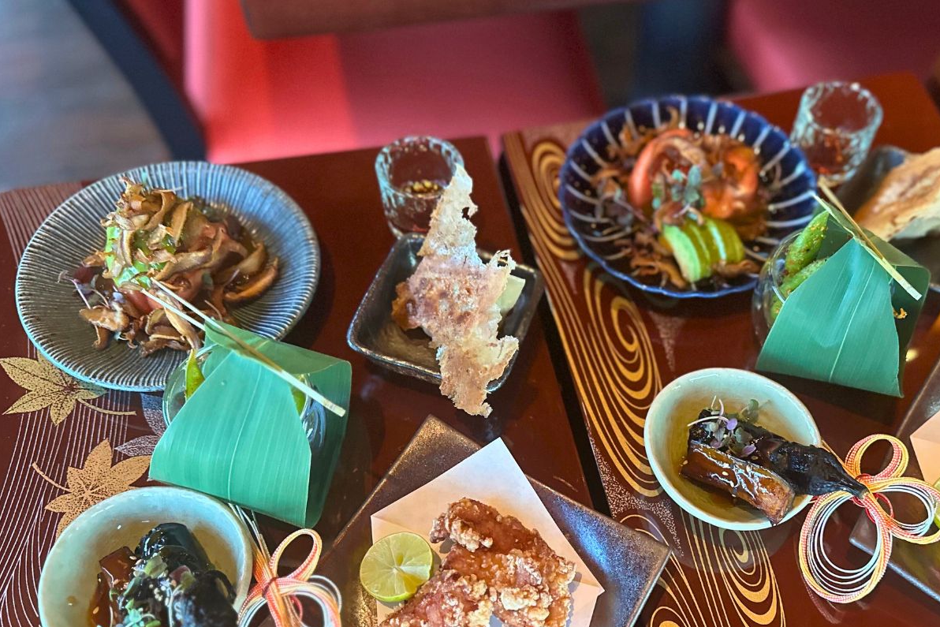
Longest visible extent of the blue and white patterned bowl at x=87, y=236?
~7.7 inches
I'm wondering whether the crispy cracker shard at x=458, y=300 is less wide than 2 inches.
no
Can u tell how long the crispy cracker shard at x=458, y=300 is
~5.8 inches
